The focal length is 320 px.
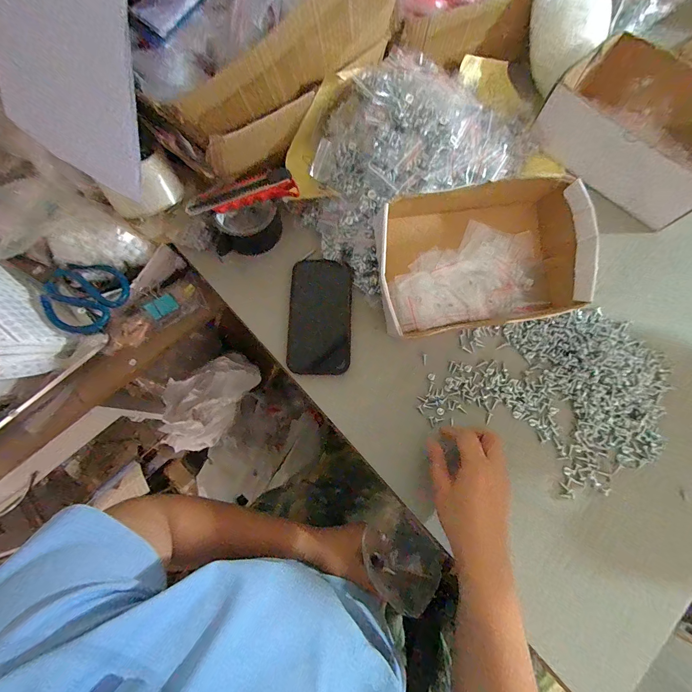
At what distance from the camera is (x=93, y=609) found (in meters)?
0.186

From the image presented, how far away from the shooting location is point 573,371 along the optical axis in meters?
0.403

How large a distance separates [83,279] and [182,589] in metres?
0.453

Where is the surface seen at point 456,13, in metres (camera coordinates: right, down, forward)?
(0.158, -0.473, 0.453)

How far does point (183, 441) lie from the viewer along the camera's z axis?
71.6 cm

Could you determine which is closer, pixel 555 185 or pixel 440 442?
pixel 440 442

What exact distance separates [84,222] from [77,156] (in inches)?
3.23

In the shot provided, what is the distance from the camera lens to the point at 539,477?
37.9 cm

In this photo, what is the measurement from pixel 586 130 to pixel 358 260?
0.378 metres

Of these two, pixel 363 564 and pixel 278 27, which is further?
pixel 363 564

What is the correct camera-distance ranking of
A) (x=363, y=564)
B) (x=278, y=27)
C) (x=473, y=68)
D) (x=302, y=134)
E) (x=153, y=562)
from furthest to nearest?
(x=473, y=68) > (x=302, y=134) > (x=363, y=564) > (x=278, y=27) > (x=153, y=562)

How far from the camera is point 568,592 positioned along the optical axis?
1.145 feet

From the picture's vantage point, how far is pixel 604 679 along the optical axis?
324mm

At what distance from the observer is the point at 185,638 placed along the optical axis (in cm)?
19.8

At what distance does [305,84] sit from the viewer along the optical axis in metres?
0.396

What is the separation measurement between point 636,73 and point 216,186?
0.669m

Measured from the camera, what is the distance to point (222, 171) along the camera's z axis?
0.423 meters

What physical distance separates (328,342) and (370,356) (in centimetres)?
5.8

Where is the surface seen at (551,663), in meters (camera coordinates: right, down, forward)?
(0.211, 0.326, 0.326)

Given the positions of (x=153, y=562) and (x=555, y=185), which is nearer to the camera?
(x=153, y=562)

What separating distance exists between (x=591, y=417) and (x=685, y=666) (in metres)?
1.524

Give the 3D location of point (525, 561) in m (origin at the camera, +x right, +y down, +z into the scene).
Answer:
(0.202, 0.242, 0.357)

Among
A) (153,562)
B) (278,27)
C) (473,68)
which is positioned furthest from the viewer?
(473,68)
